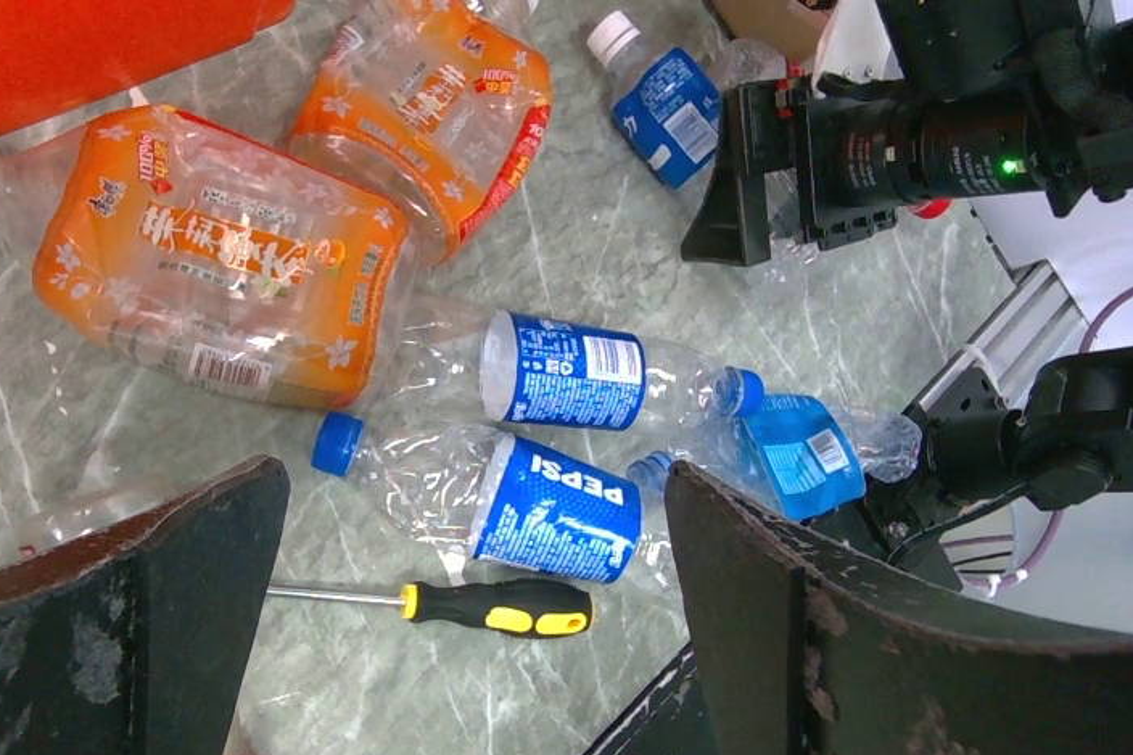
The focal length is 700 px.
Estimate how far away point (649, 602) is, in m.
0.413
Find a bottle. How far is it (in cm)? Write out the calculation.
Position in the image: (226, 264)
Edge pixels: (115, 350), (213, 125)
Span in pixels = sqrt((213 - 115)^2 + (350 - 125)^2) = 245 px
True span ≈ 10.6 cm
Depth = focal length * true span / span in pixels = 700 * 10.6 / 245 = 30.3 cm
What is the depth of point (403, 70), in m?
0.375
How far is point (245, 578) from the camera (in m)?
0.125
